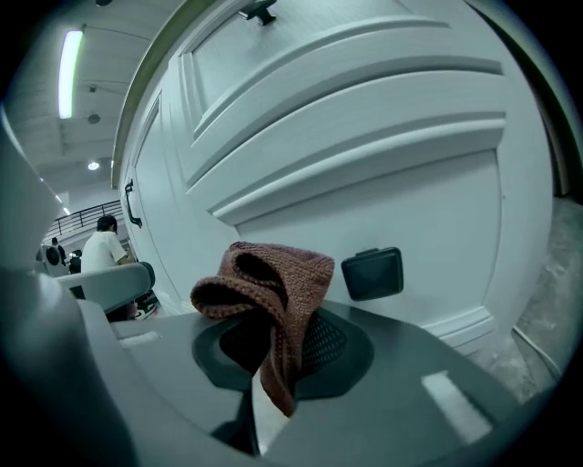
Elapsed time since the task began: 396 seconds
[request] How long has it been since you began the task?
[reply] It has been 396 seconds since the task began.
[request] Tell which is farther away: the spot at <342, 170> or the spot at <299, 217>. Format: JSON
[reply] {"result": "spot at <299, 217>"}
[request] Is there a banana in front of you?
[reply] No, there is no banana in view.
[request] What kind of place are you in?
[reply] A large indoor room with overhead lights
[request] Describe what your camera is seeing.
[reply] A brown cloth hangs in the gripper in front of a white panelled cabinet, with a person in a light shirt in the background on the left.
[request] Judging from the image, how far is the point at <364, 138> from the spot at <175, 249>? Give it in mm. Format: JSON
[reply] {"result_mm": 266}
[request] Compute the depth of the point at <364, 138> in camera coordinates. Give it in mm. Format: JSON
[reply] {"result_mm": 56}
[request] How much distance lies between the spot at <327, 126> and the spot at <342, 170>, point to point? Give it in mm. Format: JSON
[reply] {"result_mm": 25}
